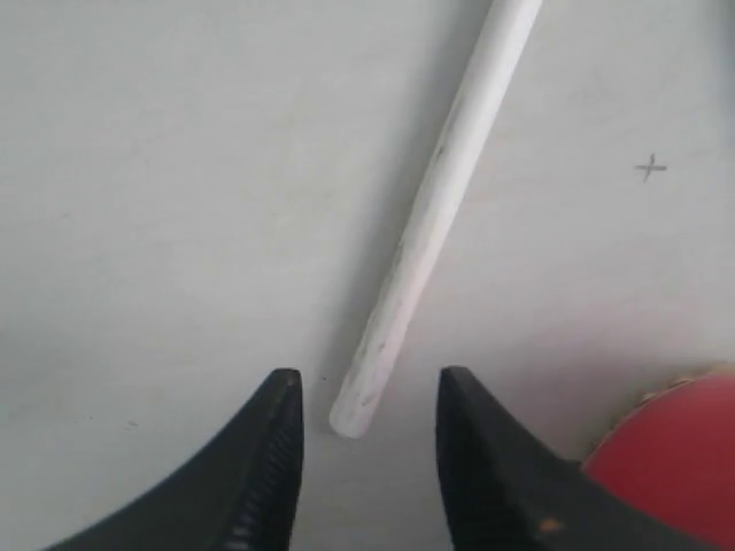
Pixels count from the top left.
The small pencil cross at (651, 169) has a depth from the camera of 18.7 cm.
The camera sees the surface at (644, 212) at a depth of 18.9 cm.
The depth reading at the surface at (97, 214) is 21.4 cm.
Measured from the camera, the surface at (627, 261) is 19.2 cm away.
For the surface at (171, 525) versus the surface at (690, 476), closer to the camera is the surface at (171, 525).
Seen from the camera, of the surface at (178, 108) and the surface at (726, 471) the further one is the surface at (178, 108).
